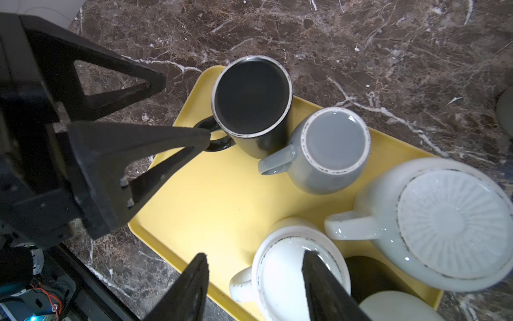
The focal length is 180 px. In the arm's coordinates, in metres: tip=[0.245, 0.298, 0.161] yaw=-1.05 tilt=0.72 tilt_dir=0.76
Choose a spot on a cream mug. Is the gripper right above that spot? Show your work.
Cream mug: pixel (277, 266)
Where the gripper would land: (269, 237)
Error right in the image ≈ 0.006 m
Error up in the image ≈ -0.022 m
Image right, in the arm's axes = (cos(yaw), sin(yaw)) = (cos(-1.05), sin(-1.05)) = (0.498, -0.867)
Image up, in the arm's axes = (-sin(yaw), cos(yaw)) = (0.867, 0.498)
Move = error right · image right + error up · image up = 0.006 · (0.498, -0.867) + (-0.022) · (0.867, 0.498) = (-0.016, -0.016) m
Goal = tip + move = (0.245, 0.298) + (-0.016, -0.016) = (0.229, 0.282) m
Length of the move = √((-0.016)² + (-0.016)²) = 0.023 m
Lined up (within 0.02 m)? 0.023 ≥ 0.02, so no
